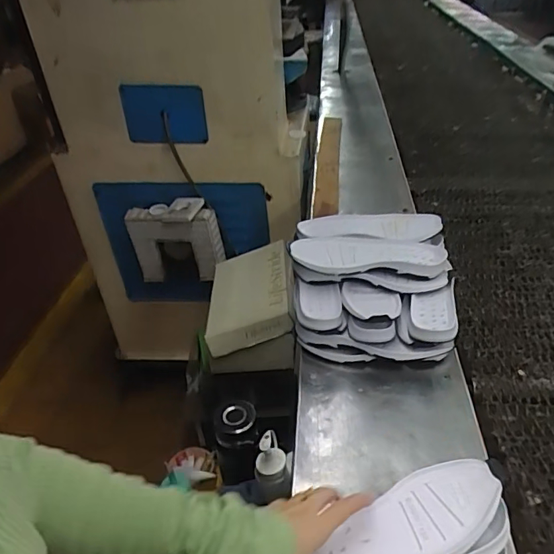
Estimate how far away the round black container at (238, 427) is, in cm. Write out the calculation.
Opposite edges: (235, 400), (235, 448)
Actual span ≈ 8.2 cm
Span in pixels = 448 - 400 = 48 px
Focal length ≈ 490 px
Depth = focal length · actual span / span in pixels = 490 · 8.2 / 48 = 83.7 cm
